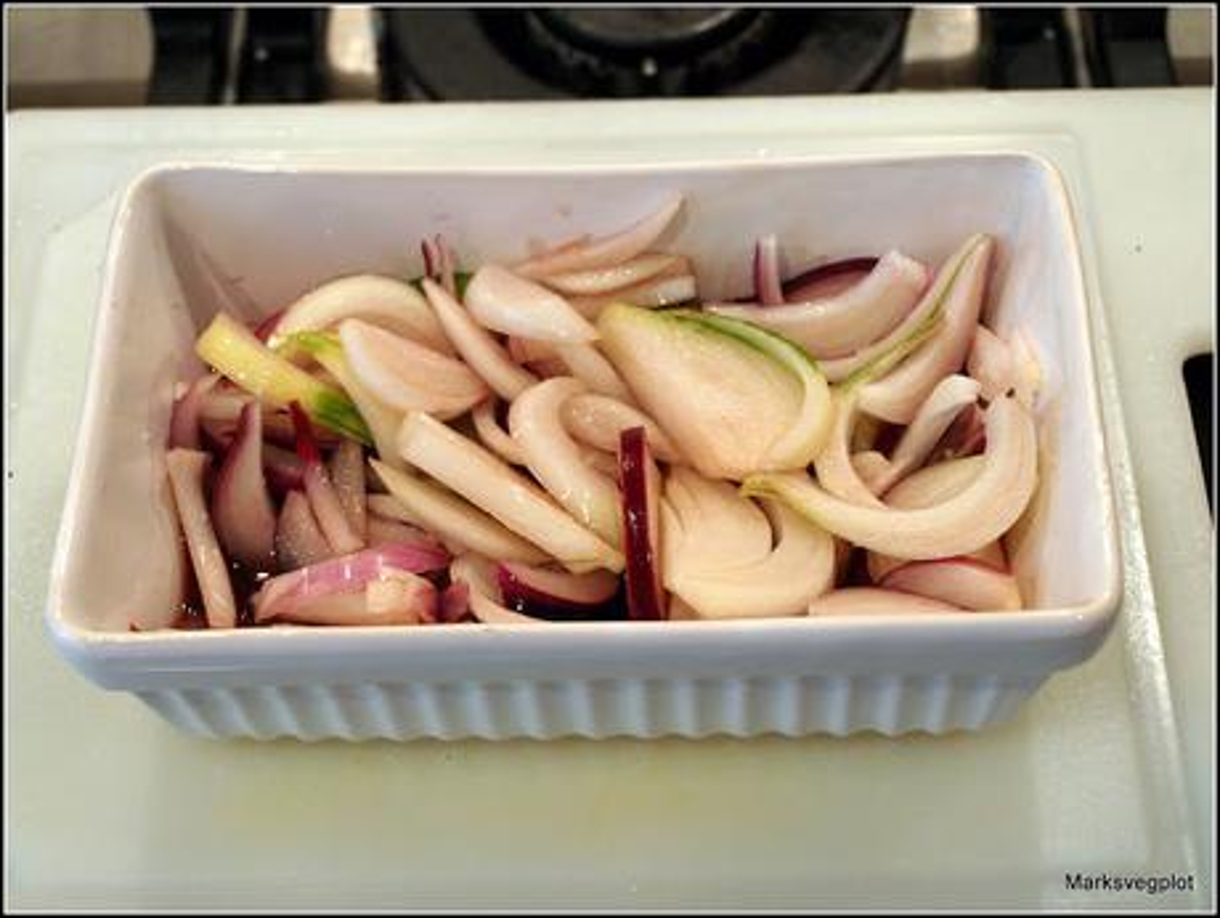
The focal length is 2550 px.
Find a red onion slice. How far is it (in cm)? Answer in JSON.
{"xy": [844, 311], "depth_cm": 49.5}
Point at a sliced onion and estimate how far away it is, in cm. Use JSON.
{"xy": [940, 518], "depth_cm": 45.6}
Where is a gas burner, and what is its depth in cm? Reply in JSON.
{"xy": [640, 51], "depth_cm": 61.6}
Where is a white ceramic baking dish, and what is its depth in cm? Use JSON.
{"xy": [566, 661], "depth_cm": 43.4}
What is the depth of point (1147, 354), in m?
0.543
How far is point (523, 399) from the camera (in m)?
0.480
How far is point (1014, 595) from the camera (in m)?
0.453
